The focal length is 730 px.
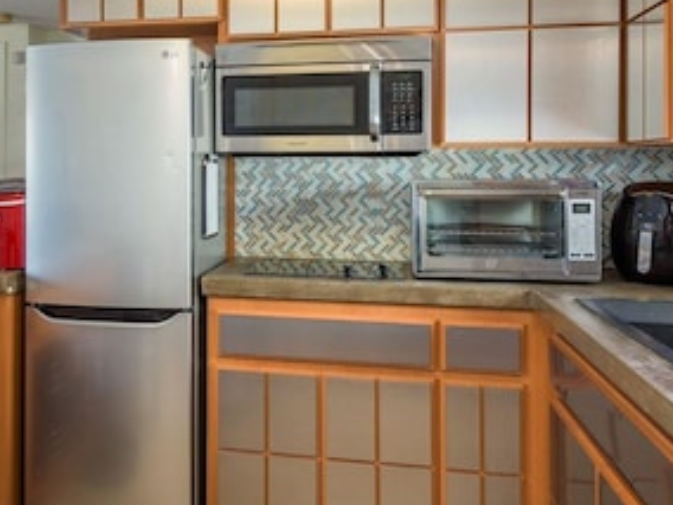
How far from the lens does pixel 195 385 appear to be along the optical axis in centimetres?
244

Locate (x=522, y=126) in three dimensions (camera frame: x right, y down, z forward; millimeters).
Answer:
(606, -435, 2594)

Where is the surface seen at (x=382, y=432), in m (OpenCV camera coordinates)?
(0.12, 0.55, 2.44)

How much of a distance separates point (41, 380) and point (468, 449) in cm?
139

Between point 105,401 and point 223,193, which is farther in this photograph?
point 223,193

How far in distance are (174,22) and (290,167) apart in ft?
2.45

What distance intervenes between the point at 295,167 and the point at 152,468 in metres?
1.25

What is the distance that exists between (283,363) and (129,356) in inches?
19.9

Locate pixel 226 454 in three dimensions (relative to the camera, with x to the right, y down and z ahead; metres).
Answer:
(-0.38, 0.66, 2.50)

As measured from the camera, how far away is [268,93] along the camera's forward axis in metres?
2.51

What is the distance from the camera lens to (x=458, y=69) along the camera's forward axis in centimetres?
258

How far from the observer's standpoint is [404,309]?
2.41 metres

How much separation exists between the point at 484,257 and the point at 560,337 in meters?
0.40

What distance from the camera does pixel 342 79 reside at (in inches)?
98.2

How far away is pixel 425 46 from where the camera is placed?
2.49 meters

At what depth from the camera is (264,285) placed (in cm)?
242

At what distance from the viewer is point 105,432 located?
241 centimetres

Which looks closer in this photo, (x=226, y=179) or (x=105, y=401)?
(x=105, y=401)

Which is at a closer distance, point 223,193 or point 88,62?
point 88,62

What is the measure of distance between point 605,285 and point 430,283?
552 mm

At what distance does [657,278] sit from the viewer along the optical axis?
255cm
